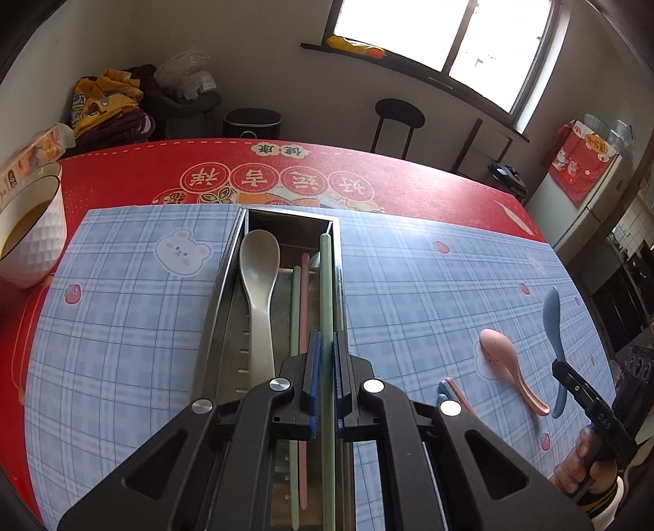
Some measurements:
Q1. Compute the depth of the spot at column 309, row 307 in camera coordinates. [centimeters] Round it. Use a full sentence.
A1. In camera coordinates, the spot at column 309, row 307 has a depth of 22 cm.

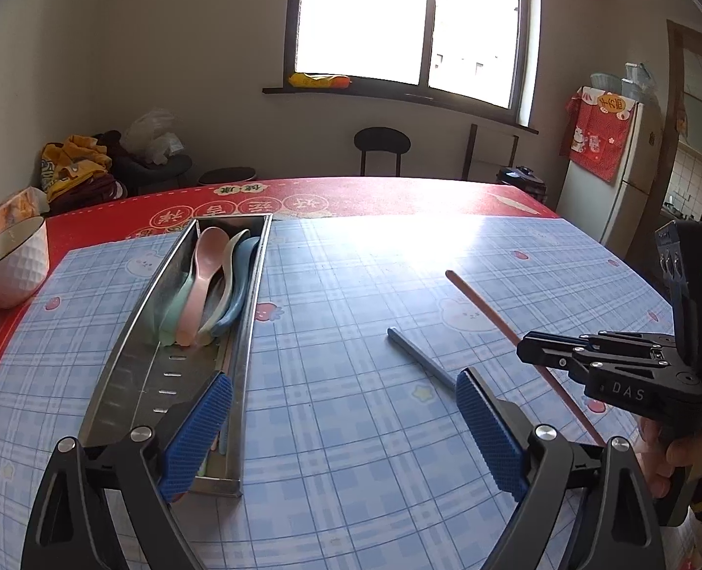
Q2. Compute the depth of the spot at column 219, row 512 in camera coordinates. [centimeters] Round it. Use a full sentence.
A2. In camera coordinates, the spot at column 219, row 512 has a depth of 12 cm.

